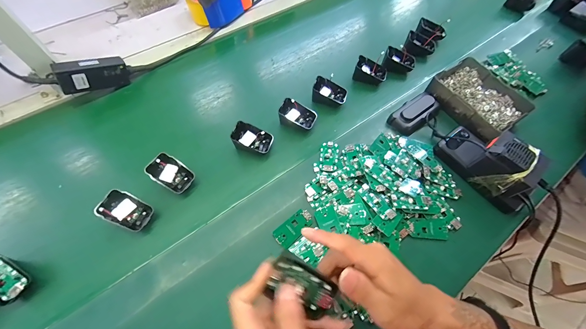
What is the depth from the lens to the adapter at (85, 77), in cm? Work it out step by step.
Edges: (56, 79), (129, 71)
Physical size across the view ≈ 14.3 cm
Size in the image = √((129 − 56)² + (79 − 71)²) = 73 px
Focal length ≈ 250 px
Distance = focal length × physical size ÷ size in the image = 250 × 14.3 ÷ 73 = 49.0 cm
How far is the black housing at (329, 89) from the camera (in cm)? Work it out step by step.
Edges: (312, 86), (345, 99)
Physical size across the view ≈ 7.1 cm
Size in the image = √((345 − 312)² + (99 − 86)²) = 35 px
Distance = focal length × physical size ÷ size in the image = 250 × 7.1 ÷ 35 = 50.7 cm
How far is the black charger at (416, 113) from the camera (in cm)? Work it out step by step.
Edges: (393, 129), (434, 98)
Physical size across the view ≈ 10.0 cm
Size in the image = √((434 − 393)² + (129 − 98)²) = 51 px
Distance = focal length × physical size ÷ size in the image = 250 × 10.0 ÷ 51 = 49.0 cm
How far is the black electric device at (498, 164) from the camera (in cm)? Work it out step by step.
Edges: (454, 128), (532, 190)
Physical size across the view ≈ 16.1 cm
Size in the image = √((532 − 454)² + (190 − 128)²) = 100 px
Distance = focal length × physical size ÷ size in the image = 250 × 16.1 ÷ 100 = 40.3 cm
